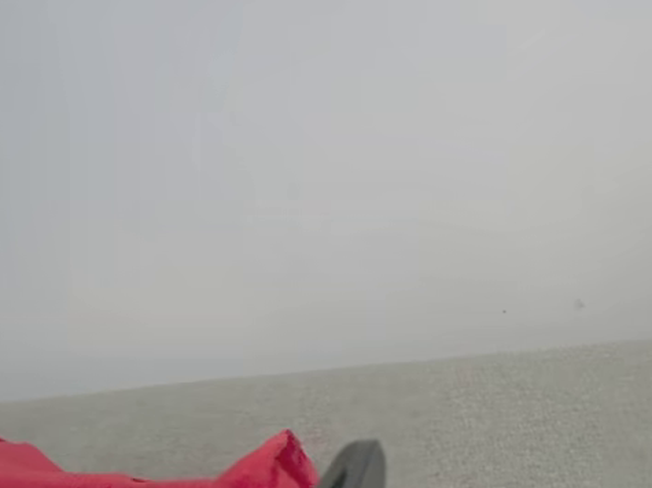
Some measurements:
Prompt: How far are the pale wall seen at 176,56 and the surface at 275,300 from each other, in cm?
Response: ~18.4 cm

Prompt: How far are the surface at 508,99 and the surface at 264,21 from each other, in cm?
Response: ~17.8 cm

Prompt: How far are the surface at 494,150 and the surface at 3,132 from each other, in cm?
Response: ~34.5 cm

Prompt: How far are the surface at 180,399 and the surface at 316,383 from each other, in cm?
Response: ~7.5 cm

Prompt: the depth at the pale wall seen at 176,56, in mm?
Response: ~541 mm

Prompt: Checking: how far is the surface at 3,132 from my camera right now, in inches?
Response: ~22.1 in

